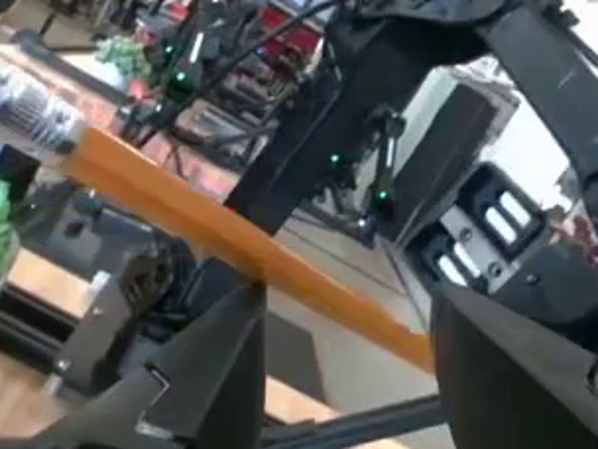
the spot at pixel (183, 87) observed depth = 168.2 cm
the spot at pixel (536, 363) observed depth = 7.6 cm
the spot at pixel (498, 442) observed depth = 8.3 cm
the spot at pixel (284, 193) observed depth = 52.1 cm
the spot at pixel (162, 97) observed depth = 165.8 cm
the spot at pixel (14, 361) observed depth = 54.0 cm
